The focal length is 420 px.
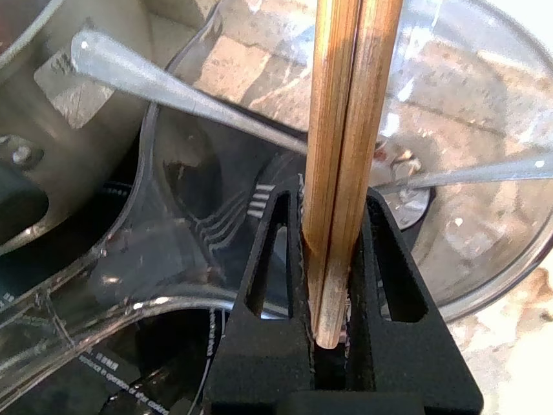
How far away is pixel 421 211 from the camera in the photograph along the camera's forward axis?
23.1cm

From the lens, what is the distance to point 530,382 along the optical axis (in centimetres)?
19.4

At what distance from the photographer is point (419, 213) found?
230 mm

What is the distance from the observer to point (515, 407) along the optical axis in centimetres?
19.0

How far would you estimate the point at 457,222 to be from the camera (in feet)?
0.753

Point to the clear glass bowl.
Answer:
(511, 231)

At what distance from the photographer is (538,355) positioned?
0.199m
